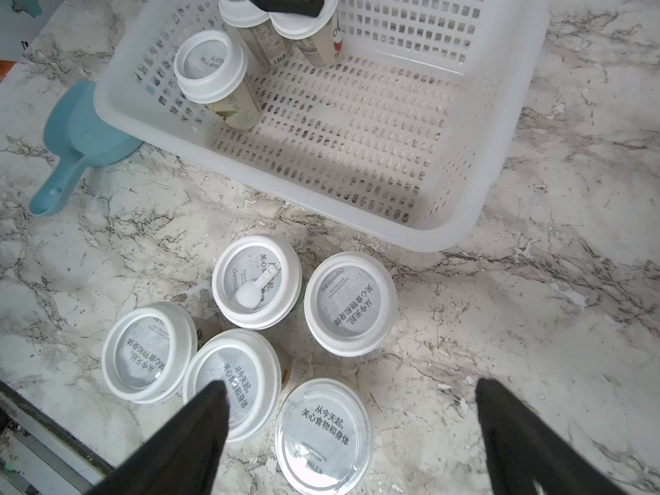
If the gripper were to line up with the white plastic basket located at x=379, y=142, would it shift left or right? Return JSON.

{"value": "right"}

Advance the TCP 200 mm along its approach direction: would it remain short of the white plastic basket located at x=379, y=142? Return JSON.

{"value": true}

